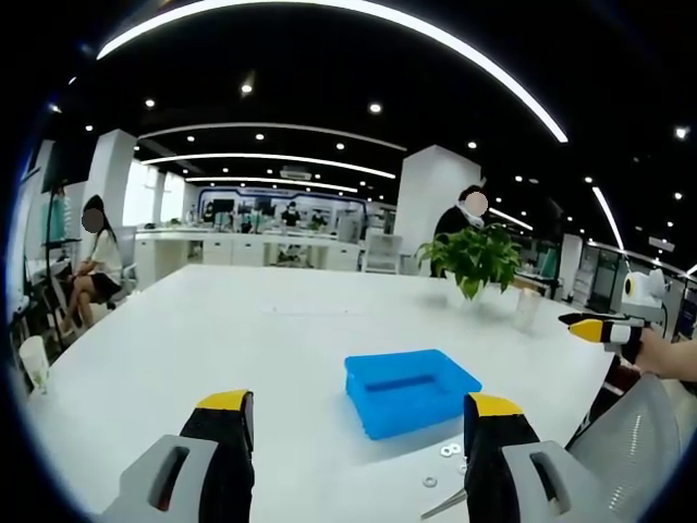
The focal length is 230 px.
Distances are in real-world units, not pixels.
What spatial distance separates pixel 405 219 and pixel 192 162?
5324mm

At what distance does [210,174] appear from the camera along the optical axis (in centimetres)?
450.0

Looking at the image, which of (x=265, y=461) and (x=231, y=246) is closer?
(x=265, y=461)

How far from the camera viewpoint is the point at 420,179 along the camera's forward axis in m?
3.182

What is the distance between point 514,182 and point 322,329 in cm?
446.0

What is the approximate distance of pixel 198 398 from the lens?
226 millimetres

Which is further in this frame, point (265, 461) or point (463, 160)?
point (463, 160)

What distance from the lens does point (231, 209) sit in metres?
4.735

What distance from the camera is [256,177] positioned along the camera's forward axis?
15.469 ft

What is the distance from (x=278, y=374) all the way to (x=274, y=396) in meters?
0.052

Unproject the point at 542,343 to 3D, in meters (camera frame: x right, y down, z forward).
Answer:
(0.571, 0.187, 0.537)

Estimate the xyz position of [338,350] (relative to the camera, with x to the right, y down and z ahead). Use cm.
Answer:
(-4.4, 12.9, 43.4)

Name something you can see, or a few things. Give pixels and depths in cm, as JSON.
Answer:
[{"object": "smooth white tabletop", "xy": [195, 338], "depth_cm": 36.1}, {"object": "rectangular blue plastic container", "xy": [412, 387], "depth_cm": 33.6}]

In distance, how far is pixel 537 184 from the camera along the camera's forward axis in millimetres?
2908

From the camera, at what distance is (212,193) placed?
15.207 ft

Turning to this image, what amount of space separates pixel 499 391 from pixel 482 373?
2.56 inches

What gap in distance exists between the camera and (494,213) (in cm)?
419.7

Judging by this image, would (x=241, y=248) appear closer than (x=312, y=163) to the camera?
Yes
